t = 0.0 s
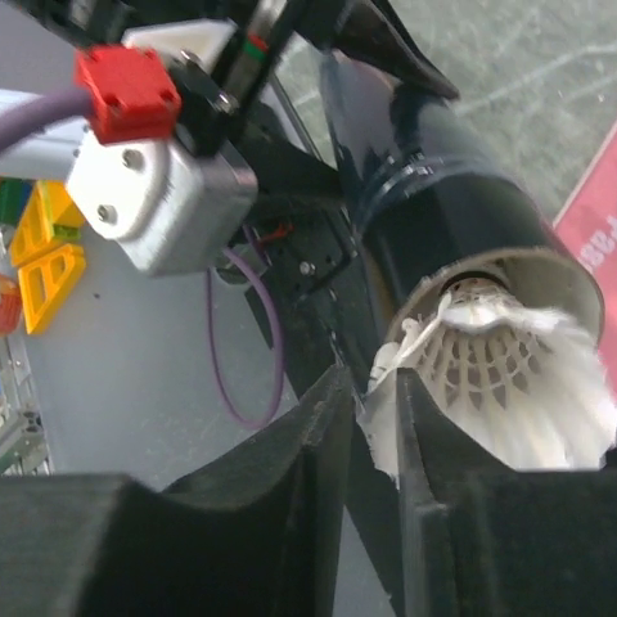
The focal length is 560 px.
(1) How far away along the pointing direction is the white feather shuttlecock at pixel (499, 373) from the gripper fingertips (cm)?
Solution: 1.4 centimeters
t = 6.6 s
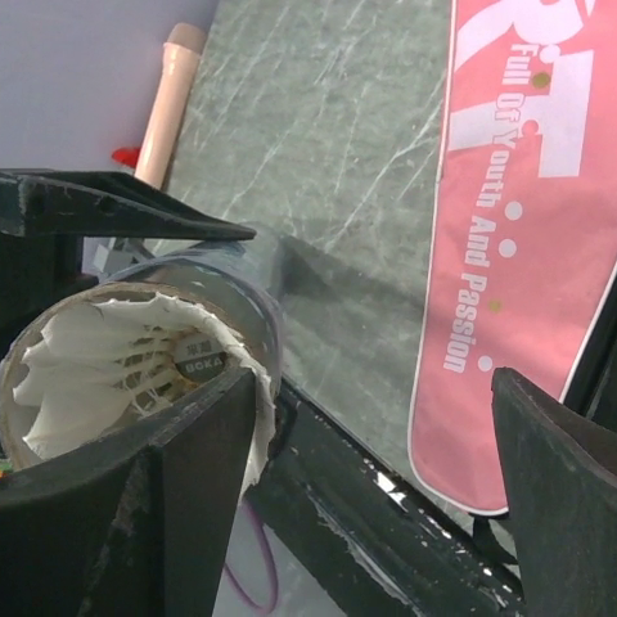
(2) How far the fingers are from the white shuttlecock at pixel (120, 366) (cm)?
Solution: 6.9 centimeters
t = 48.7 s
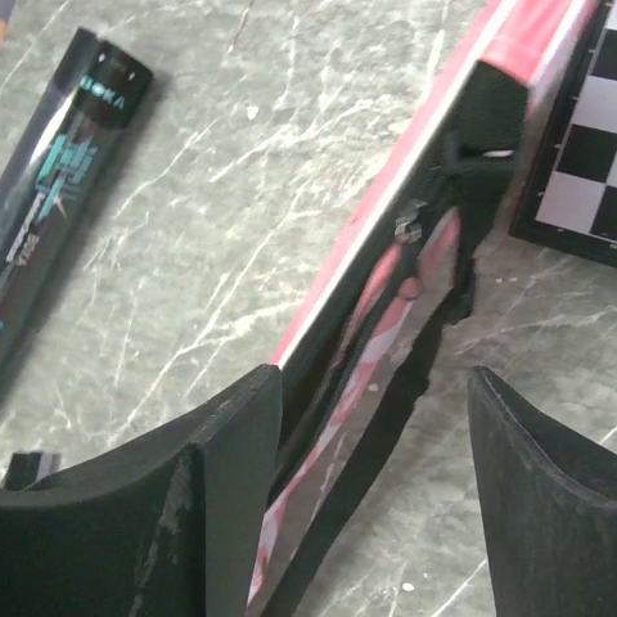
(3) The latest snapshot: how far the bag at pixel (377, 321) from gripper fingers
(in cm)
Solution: 4.8 centimeters
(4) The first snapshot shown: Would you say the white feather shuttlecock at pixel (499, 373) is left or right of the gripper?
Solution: Right
